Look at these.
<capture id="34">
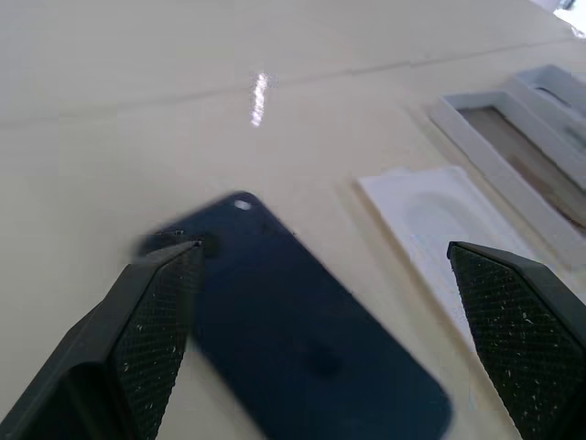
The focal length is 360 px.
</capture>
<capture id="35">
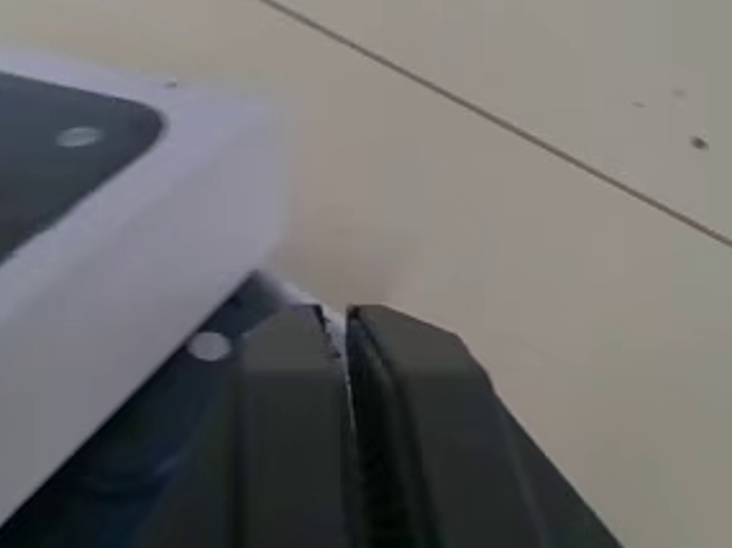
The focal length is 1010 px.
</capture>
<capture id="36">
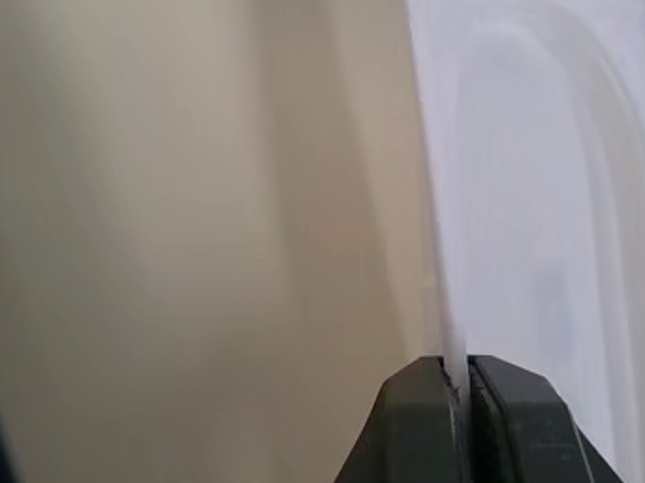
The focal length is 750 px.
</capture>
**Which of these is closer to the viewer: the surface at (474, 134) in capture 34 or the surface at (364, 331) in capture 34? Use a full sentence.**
The nearer to the camera, of the surface at (474, 134) in capture 34 and the surface at (364, 331) in capture 34, is the surface at (364, 331) in capture 34.

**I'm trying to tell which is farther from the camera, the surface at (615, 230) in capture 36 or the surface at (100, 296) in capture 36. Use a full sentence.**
Of the surface at (615, 230) in capture 36 and the surface at (100, 296) in capture 36, the one with the larger depth is the surface at (615, 230) in capture 36.

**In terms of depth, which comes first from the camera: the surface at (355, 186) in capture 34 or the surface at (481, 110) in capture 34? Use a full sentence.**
For the surface at (355, 186) in capture 34 versus the surface at (481, 110) in capture 34, closer to the camera is the surface at (355, 186) in capture 34.

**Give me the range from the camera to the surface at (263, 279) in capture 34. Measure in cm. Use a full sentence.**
From where the picture was taken, the surface at (263, 279) in capture 34 is about 18.3 centimeters away.

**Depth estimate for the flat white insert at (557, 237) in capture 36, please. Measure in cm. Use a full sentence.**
In camera coordinates, the flat white insert at (557, 237) in capture 36 has a depth of 14.9 centimeters.

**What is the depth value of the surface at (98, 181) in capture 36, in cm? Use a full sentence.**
The camera is separated from the surface at (98, 181) in capture 36 by 11.6 centimeters.

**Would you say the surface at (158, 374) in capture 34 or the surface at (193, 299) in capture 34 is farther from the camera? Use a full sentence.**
Between the surface at (158, 374) in capture 34 and the surface at (193, 299) in capture 34, the one lying at greater depth is the surface at (193, 299) in capture 34.

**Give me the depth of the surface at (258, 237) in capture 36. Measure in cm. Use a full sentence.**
The distance from the camera to the surface at (258, 237) in capture 36 is 13.5 centimeters.

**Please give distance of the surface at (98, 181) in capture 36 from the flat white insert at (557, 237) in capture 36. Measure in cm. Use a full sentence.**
From the surface at (98, 181) in capture 36 to the flat white insert at (557, 237) in capture 36 it is 8.8 centimeters.

